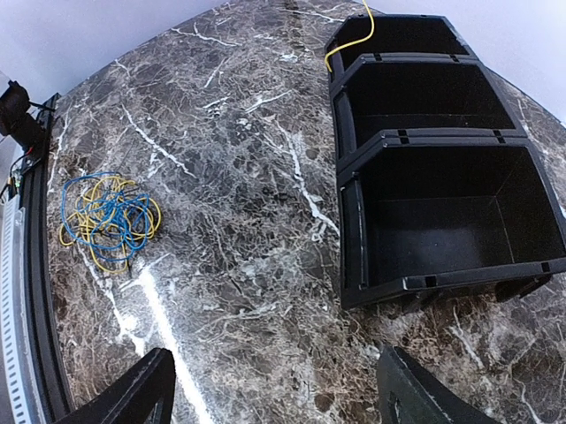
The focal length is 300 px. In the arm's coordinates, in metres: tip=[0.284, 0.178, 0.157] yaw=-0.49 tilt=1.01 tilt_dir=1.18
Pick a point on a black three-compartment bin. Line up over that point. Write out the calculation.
Black three-compartment bin: at (451, 212)
Spot straight below the gripper: (307, 373)
Error right in the image ~ 0.148 m
Error up in the image ~ 0.131 m
Image right, in the arm's axes = (cos(yaw), sin(yaw)) = (cos(-0.49), sin(-0.49)) = (0.882, -0.471)
Image up, in the arm's axes = (-sin(yaw), cos(yaw)) = (0.471, 0.882)
Move = error right * image right + error up * image up = 0.148 * (0.882, -0.471) + 0.131 * (0.471, 0.882) = (0.192, 0.046) m
Goal = tip + move = (0.284, 0.178) + (0.192, 0.046) = (0.476, 0.224) m
Length of the move = sqrt(0.192**2 + 0.046**2) = 0.197 m
Lined up to begin with (within 0.02 m)? 0.197 >= 0.02, so no
